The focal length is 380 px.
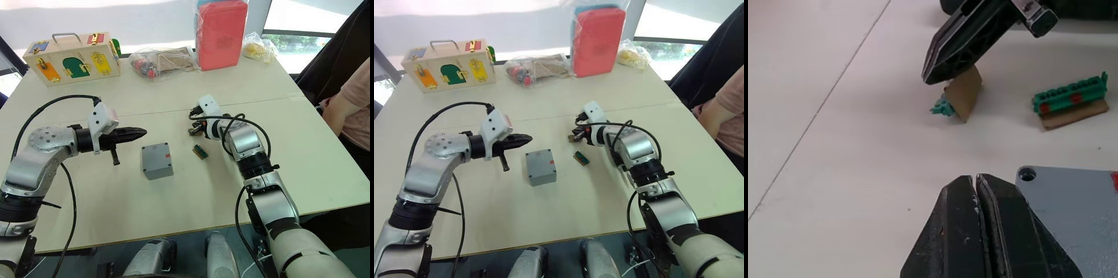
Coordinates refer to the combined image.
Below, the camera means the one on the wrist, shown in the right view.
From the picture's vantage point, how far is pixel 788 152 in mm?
291

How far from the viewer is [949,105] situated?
10.02 inches

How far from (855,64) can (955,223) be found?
284 millimetres

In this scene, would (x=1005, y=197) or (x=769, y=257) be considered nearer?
(x=1005, y=197)

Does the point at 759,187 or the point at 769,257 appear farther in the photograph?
the point at 759,187

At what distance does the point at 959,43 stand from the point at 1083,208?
13.3cm

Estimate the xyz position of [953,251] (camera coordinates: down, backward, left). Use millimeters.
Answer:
(20, -65, -4)

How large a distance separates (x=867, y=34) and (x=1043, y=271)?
0.336 metres

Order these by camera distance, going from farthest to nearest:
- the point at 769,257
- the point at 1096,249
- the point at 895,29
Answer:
the point at 895,29, the point at 769,257, the point at 1096,249

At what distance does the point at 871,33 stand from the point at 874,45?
0.022 meters

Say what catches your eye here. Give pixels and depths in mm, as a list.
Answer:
- small brown scrap [962,96]: 261 mm

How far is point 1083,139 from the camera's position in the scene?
0.238 m

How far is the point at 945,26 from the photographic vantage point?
24.8 cm

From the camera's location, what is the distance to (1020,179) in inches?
6.00

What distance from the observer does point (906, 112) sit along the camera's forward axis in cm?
28.1

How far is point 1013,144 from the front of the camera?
9.69 inches

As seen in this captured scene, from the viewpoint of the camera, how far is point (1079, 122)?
9.66 inches

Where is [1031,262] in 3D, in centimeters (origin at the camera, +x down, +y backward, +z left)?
(2.1, -6.2, -1.7)
